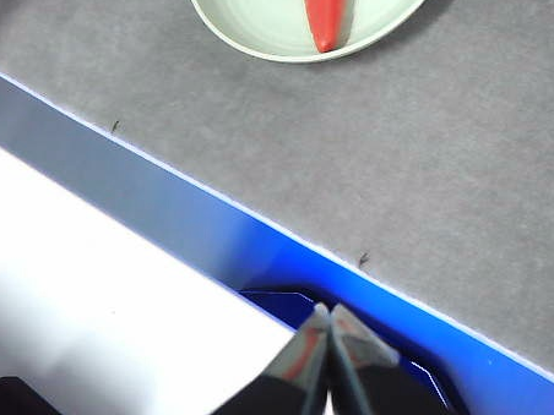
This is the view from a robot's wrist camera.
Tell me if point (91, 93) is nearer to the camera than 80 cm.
Yep.
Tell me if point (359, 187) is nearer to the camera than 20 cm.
Nope.
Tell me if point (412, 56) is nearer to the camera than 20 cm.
Nope.
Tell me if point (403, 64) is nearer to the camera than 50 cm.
Yep.
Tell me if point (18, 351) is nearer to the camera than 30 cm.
Nope.
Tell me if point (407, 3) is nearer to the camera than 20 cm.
Nope.
